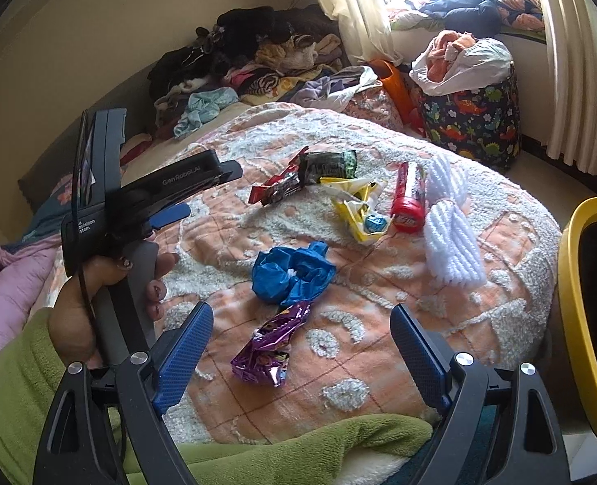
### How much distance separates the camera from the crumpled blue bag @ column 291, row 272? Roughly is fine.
22 centimeters

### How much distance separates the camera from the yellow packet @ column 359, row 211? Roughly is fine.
22 centimeters

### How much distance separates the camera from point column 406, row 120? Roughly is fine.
134 centimeters

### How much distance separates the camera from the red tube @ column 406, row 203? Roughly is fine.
21 centimeters

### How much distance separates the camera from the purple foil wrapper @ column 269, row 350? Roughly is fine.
17 centimeters

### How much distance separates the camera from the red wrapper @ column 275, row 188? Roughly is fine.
30 centimeters

